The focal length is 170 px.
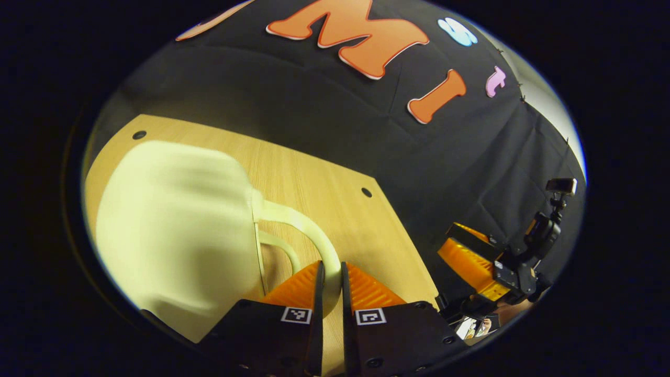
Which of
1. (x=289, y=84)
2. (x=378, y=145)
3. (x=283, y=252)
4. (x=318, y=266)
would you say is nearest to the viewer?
(x=318, y=266)

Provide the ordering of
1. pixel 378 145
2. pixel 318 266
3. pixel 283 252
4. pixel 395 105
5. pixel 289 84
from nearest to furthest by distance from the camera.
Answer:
pixel 318 266, pixel 283 252, pixel 289 84, pixel 395 105, pixel 378 145

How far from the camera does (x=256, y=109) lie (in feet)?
1.370

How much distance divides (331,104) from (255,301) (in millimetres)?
540

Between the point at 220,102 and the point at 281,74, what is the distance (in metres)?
0.213

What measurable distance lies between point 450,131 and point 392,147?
310 millimetres

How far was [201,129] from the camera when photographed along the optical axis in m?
0.402

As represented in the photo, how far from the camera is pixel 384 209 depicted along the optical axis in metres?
0.684

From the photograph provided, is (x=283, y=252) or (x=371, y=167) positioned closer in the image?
(x=283, y=252)

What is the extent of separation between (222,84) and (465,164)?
1.180 m

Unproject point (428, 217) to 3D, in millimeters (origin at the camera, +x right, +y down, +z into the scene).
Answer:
(516, 155, 814)

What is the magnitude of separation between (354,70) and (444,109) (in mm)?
398

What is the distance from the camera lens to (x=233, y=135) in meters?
0.476

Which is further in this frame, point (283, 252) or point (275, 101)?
point (275, 101)

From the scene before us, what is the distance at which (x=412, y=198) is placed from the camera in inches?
35.67

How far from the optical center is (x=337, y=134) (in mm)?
561

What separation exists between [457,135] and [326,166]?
64.7cm

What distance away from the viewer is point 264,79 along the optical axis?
333 millimetres

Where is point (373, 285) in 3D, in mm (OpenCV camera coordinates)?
(26, 72, 96)

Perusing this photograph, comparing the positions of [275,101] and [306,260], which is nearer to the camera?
[306,260]

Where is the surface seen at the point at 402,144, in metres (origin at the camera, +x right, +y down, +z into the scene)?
(0.280, -0.226, 0.630)

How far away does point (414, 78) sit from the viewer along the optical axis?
374 mm

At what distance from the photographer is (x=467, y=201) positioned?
631mm
